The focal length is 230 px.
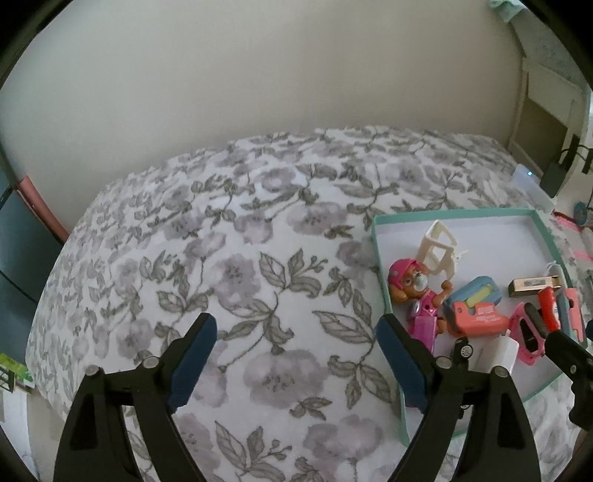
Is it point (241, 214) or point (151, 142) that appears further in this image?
point (151, 142)

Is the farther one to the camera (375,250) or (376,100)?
(376,100)

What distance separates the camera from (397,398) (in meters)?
0.15

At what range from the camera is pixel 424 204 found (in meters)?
0.27

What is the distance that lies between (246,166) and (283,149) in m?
0.08

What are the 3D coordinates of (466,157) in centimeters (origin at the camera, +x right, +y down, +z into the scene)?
(33.6, -19.3, 32.4)

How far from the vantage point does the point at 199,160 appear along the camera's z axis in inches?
18.50

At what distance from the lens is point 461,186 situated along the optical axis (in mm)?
282

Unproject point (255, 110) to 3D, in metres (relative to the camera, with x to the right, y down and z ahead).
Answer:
(-0.093, -0.336, 0.450)

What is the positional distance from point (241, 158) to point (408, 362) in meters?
0.45

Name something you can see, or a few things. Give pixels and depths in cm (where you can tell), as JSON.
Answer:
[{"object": "bed", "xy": [222, 223], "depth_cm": 31.9}, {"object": "tray", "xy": [378, 237]}]

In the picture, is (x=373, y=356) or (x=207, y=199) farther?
(x=207, y=199)

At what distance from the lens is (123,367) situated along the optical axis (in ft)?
0.67

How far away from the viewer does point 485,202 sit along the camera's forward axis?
10.14 inches

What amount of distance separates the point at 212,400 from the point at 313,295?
5.96 inches

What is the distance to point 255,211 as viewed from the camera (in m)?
0.32

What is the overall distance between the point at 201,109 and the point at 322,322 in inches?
21.61

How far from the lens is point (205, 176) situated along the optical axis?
1.361ft
